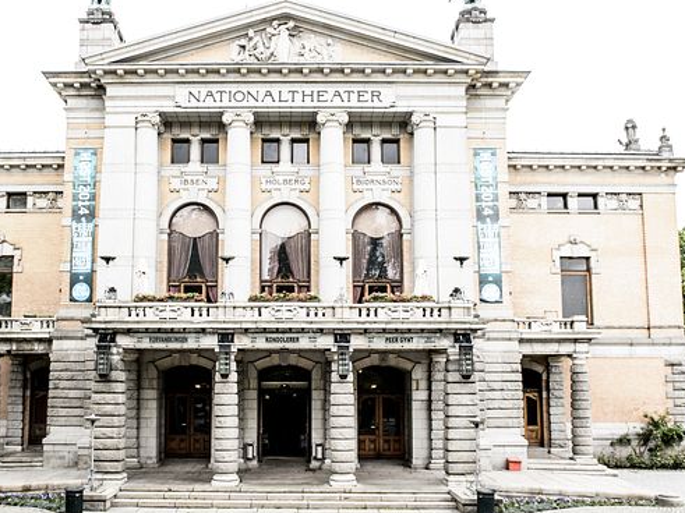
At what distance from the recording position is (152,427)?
30.4 m

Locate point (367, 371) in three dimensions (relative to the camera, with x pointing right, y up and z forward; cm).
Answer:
(103, -478, 3207)

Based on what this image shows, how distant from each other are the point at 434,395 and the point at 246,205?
10.7m

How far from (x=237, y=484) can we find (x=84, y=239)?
495 inches

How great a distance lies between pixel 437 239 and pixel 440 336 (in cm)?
519

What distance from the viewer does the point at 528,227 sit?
37.5m

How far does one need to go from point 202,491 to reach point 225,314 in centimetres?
619

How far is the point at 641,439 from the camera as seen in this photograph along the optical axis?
3576cm

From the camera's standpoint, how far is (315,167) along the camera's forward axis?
32.8 m

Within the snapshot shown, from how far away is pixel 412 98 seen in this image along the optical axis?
32.8 metres

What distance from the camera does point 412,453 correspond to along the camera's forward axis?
3041 centimetres

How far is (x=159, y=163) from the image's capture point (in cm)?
3249

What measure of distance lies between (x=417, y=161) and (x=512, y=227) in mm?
7444

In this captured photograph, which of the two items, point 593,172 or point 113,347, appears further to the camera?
point 593,172

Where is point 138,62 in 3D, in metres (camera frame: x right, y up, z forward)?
(-8.61, 8.23, 32.04)

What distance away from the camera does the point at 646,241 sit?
37.9 meters

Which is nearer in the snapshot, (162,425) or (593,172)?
(162,425)

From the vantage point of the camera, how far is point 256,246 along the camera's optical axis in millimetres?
32137

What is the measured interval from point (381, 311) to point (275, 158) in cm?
911

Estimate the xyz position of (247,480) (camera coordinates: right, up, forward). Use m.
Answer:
(-3.38, -7.96, 27.09)

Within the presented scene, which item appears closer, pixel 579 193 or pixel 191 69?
pixel 191 69
